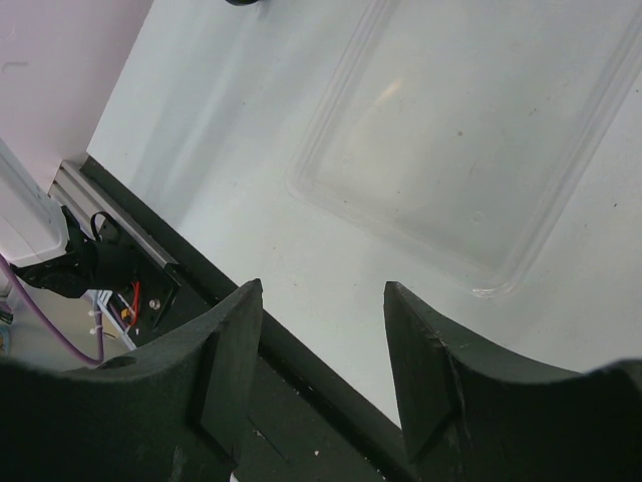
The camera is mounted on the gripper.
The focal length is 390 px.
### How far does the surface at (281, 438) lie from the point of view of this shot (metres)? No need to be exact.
0.39

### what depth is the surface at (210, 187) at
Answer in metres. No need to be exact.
0.50

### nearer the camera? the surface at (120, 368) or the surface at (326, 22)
surface at (120, 368)

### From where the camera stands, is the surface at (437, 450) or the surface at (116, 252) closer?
surface at (437, 450)

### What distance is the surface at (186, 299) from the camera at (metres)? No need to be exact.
0.49

